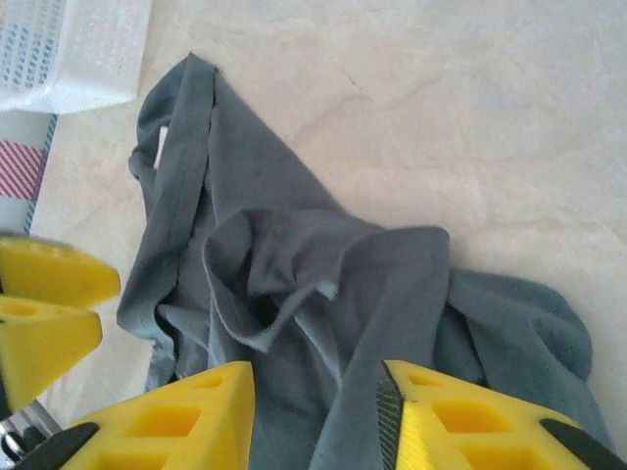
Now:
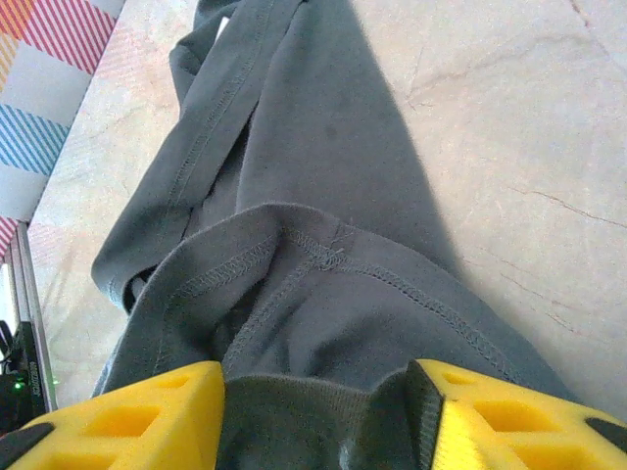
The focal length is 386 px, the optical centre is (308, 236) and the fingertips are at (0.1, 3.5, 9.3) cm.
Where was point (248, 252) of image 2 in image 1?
[240, 234]
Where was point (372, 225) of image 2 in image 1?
[298, 207]
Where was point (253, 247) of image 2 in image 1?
[241, 232]
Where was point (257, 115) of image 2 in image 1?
[210, 176]
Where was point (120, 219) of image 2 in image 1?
[131, 274]
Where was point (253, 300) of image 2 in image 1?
[249, 261]
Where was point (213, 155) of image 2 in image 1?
[187, 209]
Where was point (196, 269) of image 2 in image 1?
[219, 248]
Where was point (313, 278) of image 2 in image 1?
[277, 240]
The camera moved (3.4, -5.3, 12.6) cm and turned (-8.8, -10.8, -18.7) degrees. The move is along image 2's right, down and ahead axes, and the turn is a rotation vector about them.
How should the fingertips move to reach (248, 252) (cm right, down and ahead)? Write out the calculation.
Same point in image 1: (240, 234)
Lens distortion: small
Corrected for the turn = (240, 234) rotated by (8.8, 10.8, 18.7) degrees = (326, 165)
Shift in y = 165 − 252 = -87 px
Pixels from centre = 165 − 236 = -71 px
Depth = (focal length × move down − pixels from centre × move ahead) / shift = (386 × (-5.3) − (-71) × 12.6) / (-87) = (-2045.8 − (-894.6)) / (-87) = -1151.2 / (-87) = 13.2 cm
Right of the camera = (x − centre x) × depth / focal length = (248 − 308) × 13.2 / 386 = -2.1 cm
Down from the camera = (y − centre y) × depth / focal length = (252 − 236) × 13.2 / 386 = 0.5 cm
Offset = (right, down, depth) − fingertips = (-2.1, 0.5, 13.2) − (0.1, 3.5, 9.3) = (-2.2, -3.0, 3.9) cm
If I closed now, would that point be between the fingertips? no
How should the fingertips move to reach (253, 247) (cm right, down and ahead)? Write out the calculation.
Same point in image 1: (241, 232)
Lens distortion: small
Corrected for the turn = (241, 232) rotated by (8.8, 10.8, 18.7) degrees = (327, 164)
Shift in y = 164 − 247 = -83 px
Pixels from centre = 164 − 236 = -72 px
Depth = (focal length × move down − pixels from centre × move ahead) / shift = (386 × (-5.3) − (-72) × 12.6) / (-83) = (-2045.8 − (-907.2)) / (-83) = -1138.6 / (-83) = 13.7 cm
Right of the camera = (x − centre x) × depth / focal length = (253 − 308) × 13.7 / 386 = -2.0 cm
Down from the camera = (y − centre y) × depth / focal length = (247 − 236) × 13.7 / 386 = 0.4 cm
Offset = (right, down, depth) − fingertips = (-2.0, 0.4, 13.7) − (0.1, 3.5, 9.3) = (-2.1, -3.1, 4.4) cm
If I closed now, would that point be between the fingertips? no
